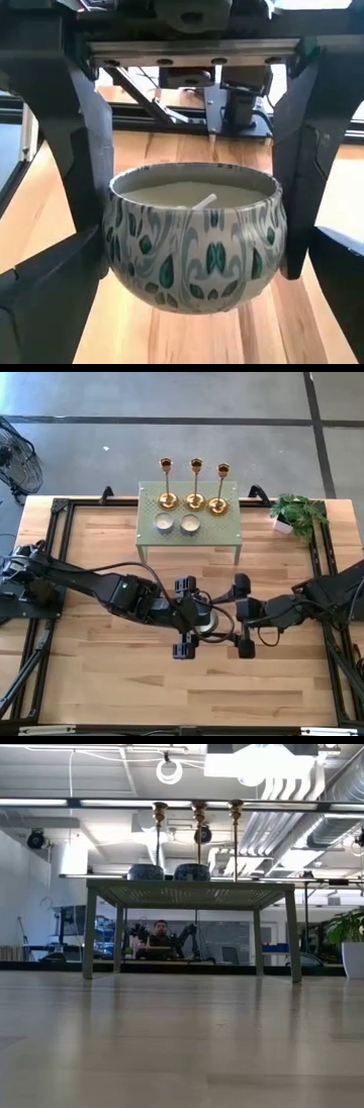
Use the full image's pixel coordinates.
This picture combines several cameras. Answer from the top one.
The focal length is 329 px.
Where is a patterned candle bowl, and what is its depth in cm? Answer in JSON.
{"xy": [196, 242], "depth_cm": 8.6}
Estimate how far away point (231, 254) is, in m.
0.088
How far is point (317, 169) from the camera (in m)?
0.103
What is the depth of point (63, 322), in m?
0.077
